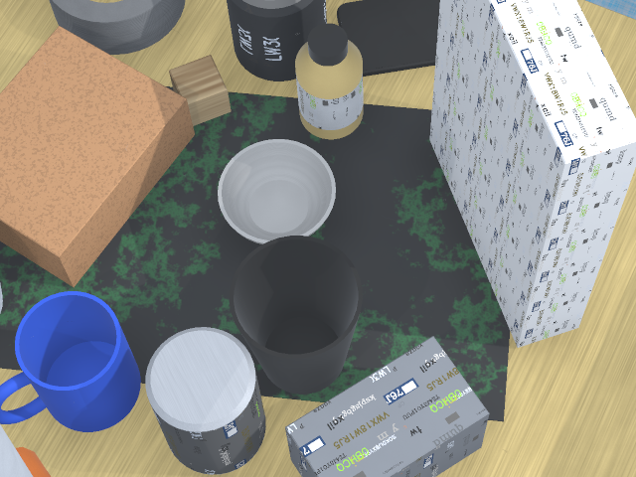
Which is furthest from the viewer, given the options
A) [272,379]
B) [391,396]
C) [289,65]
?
[289,65]

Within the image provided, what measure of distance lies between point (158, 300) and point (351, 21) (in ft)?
0.950

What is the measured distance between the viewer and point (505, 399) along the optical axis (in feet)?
3.427

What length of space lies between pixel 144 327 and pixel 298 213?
149 millimetres

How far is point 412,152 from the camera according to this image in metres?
1.134

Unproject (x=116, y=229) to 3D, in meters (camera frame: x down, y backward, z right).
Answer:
(-0.007, -1.107, -0.157)

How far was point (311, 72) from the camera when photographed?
42.18 inches

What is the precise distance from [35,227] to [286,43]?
0.243 m

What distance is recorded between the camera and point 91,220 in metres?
1.059

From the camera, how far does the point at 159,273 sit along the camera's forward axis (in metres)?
1.096

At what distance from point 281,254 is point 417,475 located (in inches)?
7.10

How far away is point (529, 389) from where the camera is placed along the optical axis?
3.437 feet

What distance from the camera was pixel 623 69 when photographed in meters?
1.162

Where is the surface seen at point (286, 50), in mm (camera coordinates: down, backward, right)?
(-149, -1121, -25)

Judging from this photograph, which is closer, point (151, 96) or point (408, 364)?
point (408, 364)

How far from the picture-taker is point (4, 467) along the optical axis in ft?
2.307

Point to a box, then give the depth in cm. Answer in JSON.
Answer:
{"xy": [393, 421], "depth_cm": 95.6}

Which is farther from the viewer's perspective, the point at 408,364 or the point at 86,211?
the point at 86,211
